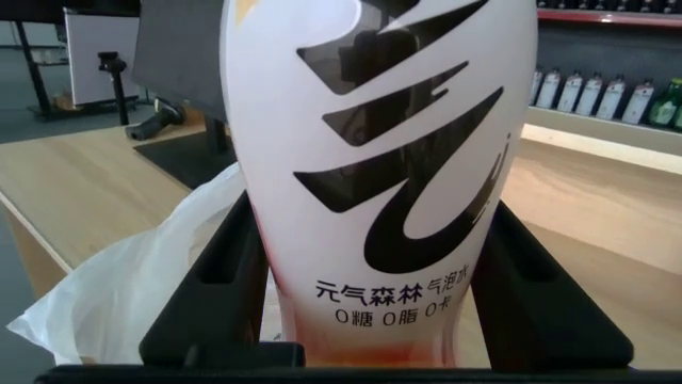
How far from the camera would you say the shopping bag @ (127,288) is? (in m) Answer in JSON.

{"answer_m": 0.310}

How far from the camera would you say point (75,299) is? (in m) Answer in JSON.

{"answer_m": 0.263}

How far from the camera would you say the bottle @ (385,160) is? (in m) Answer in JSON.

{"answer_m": 0.062}

